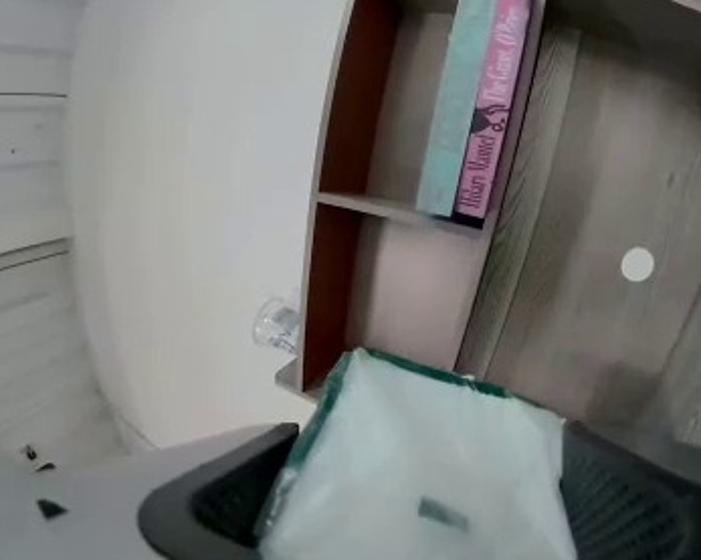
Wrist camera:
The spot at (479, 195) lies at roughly 0.247 m from the camera.
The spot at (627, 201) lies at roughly 0.295 m from the camera.
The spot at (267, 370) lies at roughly 0.737 m from the camera.
